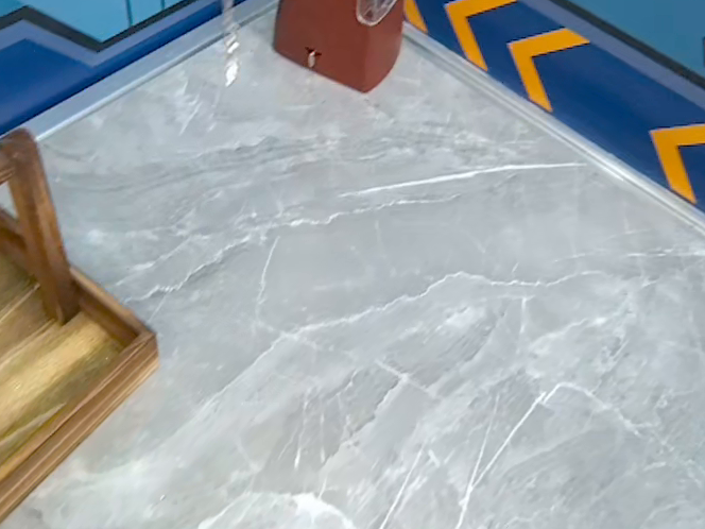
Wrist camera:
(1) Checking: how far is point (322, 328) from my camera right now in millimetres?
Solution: roughly 500 mm
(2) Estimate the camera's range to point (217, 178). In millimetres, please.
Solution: roughly 565 mm
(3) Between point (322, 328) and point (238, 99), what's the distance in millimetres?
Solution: roughly 226 mm
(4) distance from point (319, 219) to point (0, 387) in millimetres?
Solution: roughly 236 mm
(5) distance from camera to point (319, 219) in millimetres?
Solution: roughly 553 mm
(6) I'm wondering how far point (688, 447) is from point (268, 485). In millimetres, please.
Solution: roughly 279 mm
